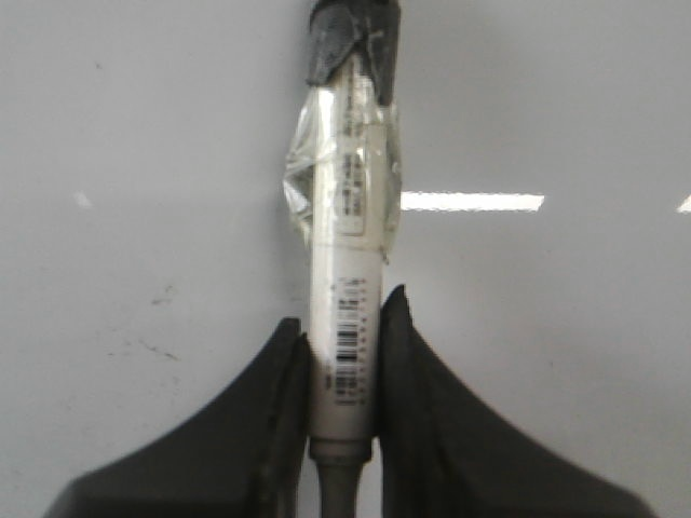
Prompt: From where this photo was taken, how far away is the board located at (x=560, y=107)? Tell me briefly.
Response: Along the camera's viewing axis, the board located at (x=560, y=107) is 14 cm out.

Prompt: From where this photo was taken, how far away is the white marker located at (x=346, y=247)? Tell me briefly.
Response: Along the camera's viewing axis, the white marker located at (x=346, y=247) is 11 cm out.

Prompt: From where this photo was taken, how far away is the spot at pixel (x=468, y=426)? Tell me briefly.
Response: Along the camera's viewing axis, the spot at pixel (x=468, y=426) is 8 cm out.

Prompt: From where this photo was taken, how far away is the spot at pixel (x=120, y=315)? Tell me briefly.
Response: Along the camera's viewing axis, the spot at pixel (x=120, y=315) is 14 cm out.

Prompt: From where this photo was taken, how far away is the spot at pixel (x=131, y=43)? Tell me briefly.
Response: Along the camera's viewing axis, the spot at pixel (x=131, y=43) is 14 cm out.

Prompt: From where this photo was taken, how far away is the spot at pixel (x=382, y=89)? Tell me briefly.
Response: Along the camera's viewing axis, the spot at pixel (x=382, y=89) is 11 cm out.

